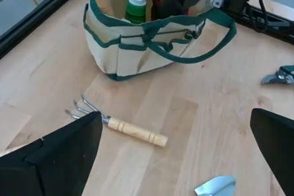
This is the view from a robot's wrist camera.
Input: what correction lines the end effector up with the green bottle at (136, 8)? horizontal and vertical
[inches] A rough figure will do.
Output: left by 2 in / up by 2 in
Input: What's the depth to the green bottle at (136, 8) in inches? A rough figure will do.
Output: approx. 13 in
